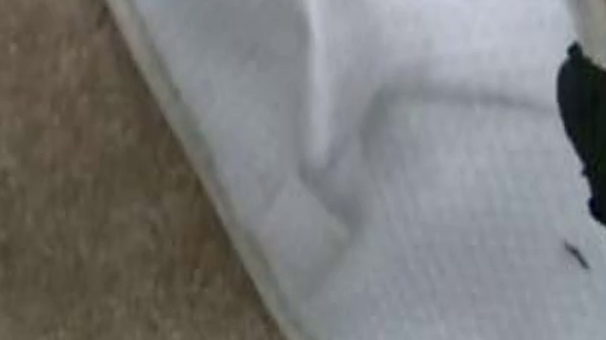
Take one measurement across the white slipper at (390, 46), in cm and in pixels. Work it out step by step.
Actual size ≈ 10.6 cm
Edges: (152, 90), (605, 7)
Apparent size = √((605 − 152)² + (90 − 7)²) = 461 px
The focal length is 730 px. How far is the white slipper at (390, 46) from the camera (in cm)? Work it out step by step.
Distance = focal length × actual size ÷ apparent size = 730 × 10.6 ÷ 461 = 16.8 cm
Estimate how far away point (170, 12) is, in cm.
17.5
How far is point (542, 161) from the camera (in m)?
0.164
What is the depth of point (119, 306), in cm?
21.4
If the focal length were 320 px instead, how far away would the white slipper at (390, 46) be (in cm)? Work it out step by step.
Distance = focal length × actual size ÷ apparent size = 320 × 10.6 ÷ 461 = 7.4 cm
